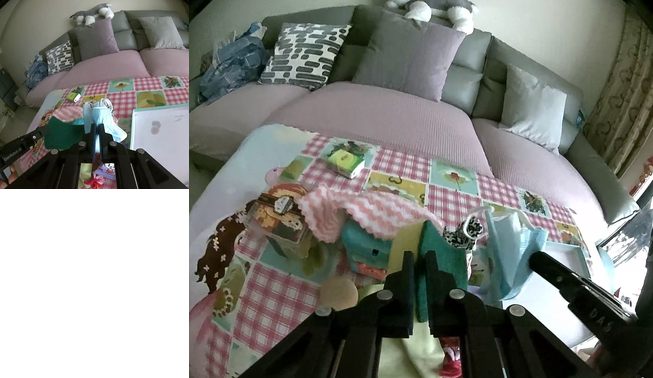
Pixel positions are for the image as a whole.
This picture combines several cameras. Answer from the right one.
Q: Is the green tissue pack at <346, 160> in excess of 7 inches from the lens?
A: Yes
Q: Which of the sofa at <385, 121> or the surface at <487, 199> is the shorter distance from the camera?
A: Looks like the surface at <487, 199>.
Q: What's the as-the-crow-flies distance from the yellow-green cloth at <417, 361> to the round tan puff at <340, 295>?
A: I'd say 4.8 inches.
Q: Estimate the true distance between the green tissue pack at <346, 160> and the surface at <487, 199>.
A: Approximately 12.6 inches.
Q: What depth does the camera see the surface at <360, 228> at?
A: I'd say 7.7 inches.
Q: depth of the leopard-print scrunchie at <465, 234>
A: Roughly 10.0 inches from the viewpoint.
